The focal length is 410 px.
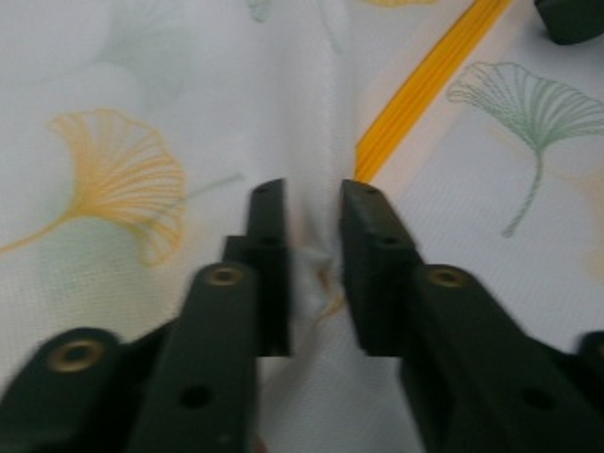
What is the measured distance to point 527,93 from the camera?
0.131 m

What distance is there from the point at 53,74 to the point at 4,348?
0.278 ft

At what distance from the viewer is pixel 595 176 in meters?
0.122

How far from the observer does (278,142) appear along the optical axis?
11.4cm

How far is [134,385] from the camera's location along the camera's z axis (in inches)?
2.41

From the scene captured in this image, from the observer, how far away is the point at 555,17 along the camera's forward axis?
5.13 inches

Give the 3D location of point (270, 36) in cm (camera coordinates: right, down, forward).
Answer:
(-1.0, -6.2, 13.3)

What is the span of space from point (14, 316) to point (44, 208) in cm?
2.9

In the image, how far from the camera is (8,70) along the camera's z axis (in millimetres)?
127

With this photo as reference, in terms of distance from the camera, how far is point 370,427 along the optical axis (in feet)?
0.310

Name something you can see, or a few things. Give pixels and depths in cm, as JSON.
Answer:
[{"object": "yellow zipper", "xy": [423, 89], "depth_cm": 12.9}]

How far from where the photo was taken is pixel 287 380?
0.097m

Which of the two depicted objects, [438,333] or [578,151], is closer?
[438,333]

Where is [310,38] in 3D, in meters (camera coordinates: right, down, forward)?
(0.002, -0.055, 0.119)

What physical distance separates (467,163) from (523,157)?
0.057 feet

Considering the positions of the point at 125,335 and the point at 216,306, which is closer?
the point at 216,306

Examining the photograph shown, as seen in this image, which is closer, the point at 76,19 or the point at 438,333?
the point at 438,333
